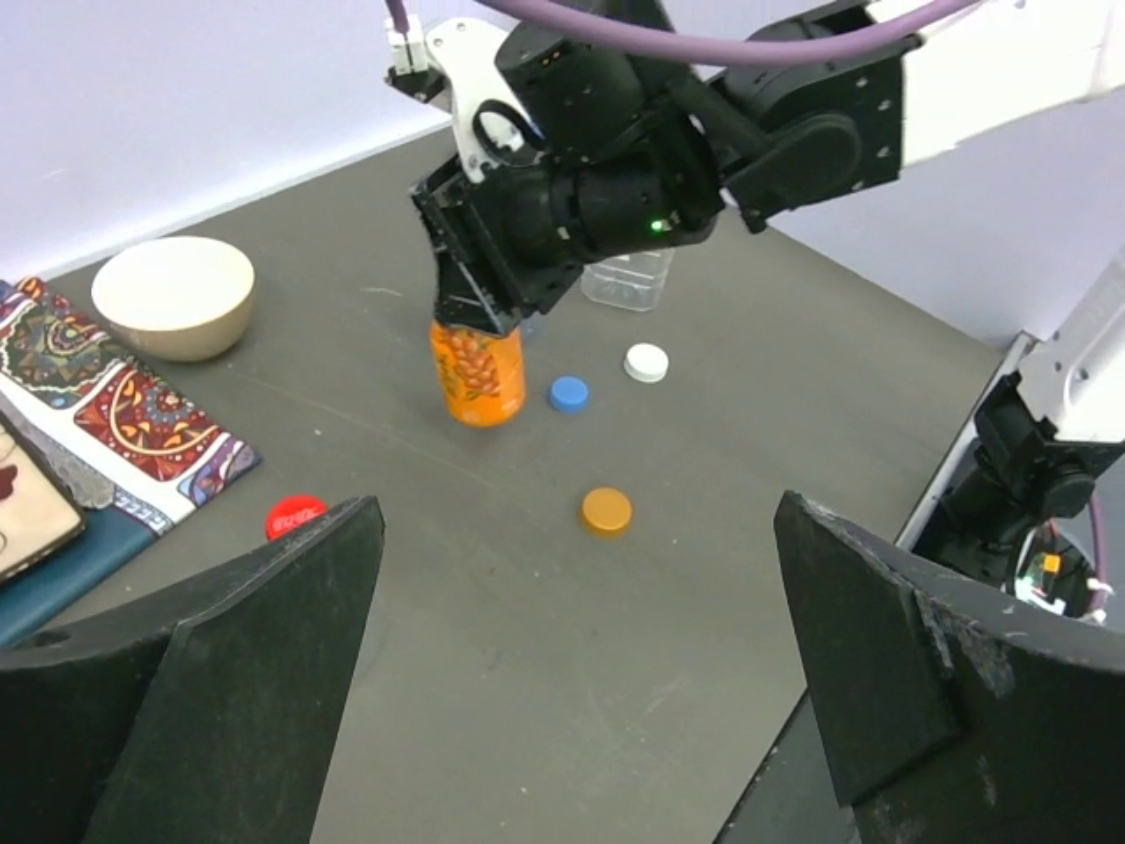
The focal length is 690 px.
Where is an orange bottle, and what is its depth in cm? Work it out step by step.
Location: (479, 364)
Edge pixels: (438, 374), (522, 374)
Apparent size = 522 − 438 = 84 px
Real size ≈ 6.1 cm
Distance from the camera = focal length × real size ÷ apparent size = 690 × 6.1 ÷ 84 = 50.1 cm
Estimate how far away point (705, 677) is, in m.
0.47
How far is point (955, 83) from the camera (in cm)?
27.1
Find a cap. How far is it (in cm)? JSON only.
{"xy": [645, 361], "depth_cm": 64.1}
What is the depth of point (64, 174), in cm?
60.4
